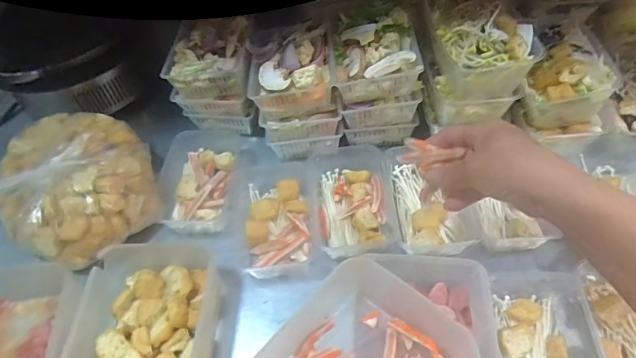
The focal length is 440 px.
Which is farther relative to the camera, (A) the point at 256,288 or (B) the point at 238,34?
(B) the point at 238,34

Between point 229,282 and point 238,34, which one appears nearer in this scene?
point 229,282

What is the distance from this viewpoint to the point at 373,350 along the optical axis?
0.432 m

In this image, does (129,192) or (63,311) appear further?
(129,192)

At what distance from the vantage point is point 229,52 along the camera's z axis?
0.628 metres

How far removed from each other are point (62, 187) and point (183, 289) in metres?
0.207

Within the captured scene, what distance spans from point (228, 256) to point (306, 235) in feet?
0.416

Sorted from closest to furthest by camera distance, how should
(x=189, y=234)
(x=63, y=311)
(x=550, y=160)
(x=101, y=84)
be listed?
1. (x=550, y=160)
2. (x=63, y=311)
3. (x=189, y=234)
4. (x=101, y=84)

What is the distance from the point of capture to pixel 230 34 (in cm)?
64.2

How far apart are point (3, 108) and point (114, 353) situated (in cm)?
67.1

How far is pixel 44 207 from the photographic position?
0.562 meters

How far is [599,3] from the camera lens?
616 mm

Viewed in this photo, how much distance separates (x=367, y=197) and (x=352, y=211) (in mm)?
29

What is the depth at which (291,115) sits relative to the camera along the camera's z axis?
1.989 feet

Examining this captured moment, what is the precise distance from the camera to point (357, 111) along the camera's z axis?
0.611 meters

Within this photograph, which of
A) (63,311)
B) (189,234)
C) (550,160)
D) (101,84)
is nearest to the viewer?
(550,160)

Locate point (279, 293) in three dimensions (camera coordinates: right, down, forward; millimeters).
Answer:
(-50, 146, 570)

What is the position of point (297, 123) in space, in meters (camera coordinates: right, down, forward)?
(-0.028, -0.076, 0.617)

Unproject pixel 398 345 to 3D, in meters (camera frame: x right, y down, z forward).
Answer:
(0.078, 0.160, 0.428)

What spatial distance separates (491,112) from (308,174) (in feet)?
0.855

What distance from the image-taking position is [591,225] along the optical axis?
0.995 feet

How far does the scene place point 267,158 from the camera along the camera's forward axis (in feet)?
2.346

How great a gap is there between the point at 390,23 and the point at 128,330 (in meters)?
0.507
